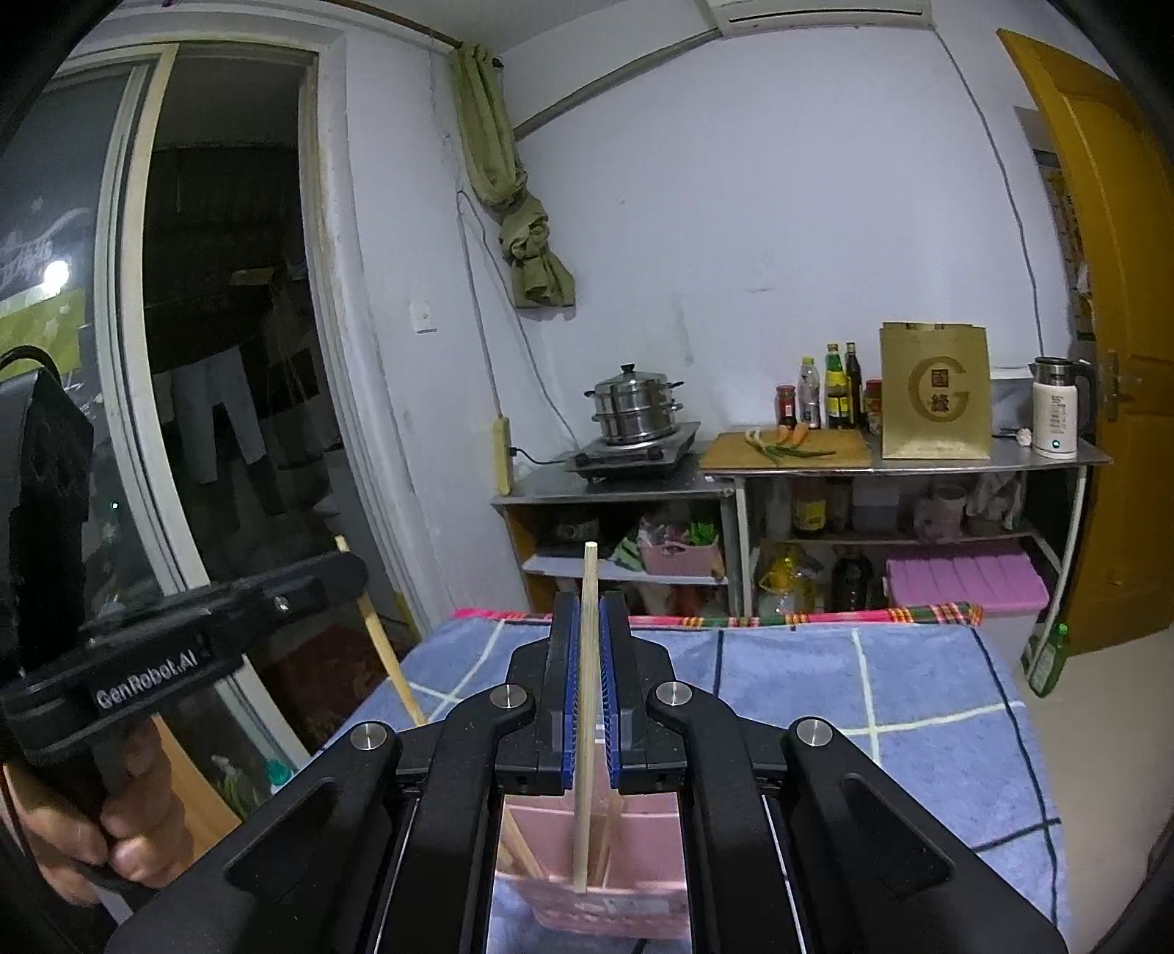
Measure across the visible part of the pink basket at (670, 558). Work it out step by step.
Real size ~ 21.8 cm
Edge pixels: (642, 560), (719, 557)
Size in the image = sqrt((719 - 642)**2 + (560 - 557)**2) = 77 px
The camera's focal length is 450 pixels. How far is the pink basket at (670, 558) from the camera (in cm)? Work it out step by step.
Depth = focal length * real size / size in the image = 450 * 21.8 / 77 = 127.4 cm
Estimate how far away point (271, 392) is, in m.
2.434
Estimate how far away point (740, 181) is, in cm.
115.0
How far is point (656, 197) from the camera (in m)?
1.292
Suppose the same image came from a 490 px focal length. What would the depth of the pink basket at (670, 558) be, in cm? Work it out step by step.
Depth = focal length * real size / size in the image = 490 * 21.8 / 77 = 138.7 cm
